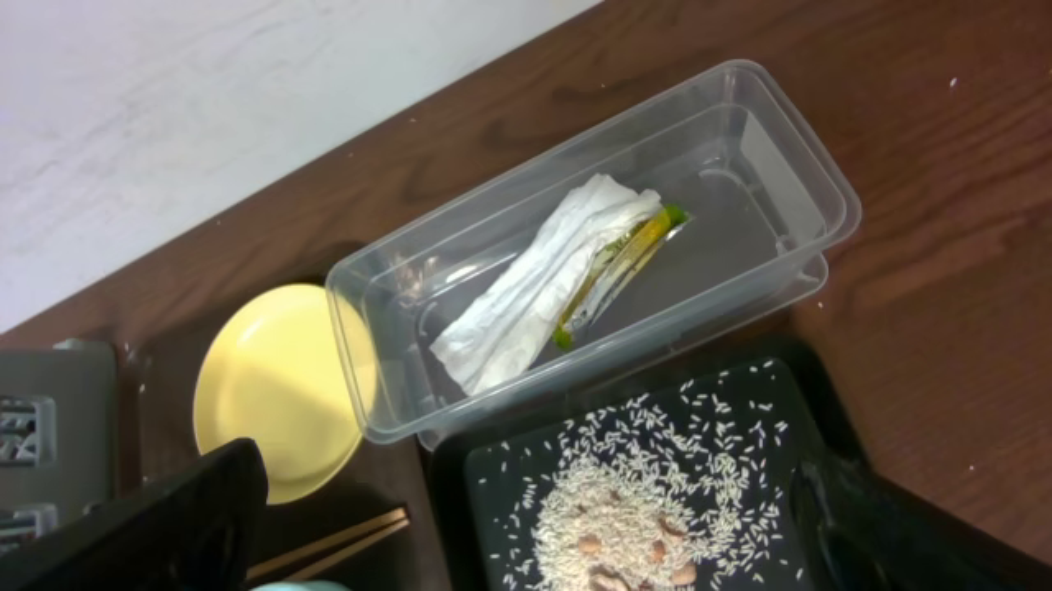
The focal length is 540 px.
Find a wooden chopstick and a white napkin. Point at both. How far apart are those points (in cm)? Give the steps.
Wooden chopstick: pixel (392, 516), depth ≈ 41.4 cm
White napkin: pixel (487, 345), depth ≈ 41.0 cm
Gap in the image plane ≈ 15.3 cm
Depth gap = 41.4 - 41.0 = 0.4 cm
Total distance = √(gap in the image plane² + depth gap²) = √(15.3² + 0.4²) = 15.3 cm
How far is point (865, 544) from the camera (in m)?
0.07
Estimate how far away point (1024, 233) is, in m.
0.34
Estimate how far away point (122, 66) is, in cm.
39.4
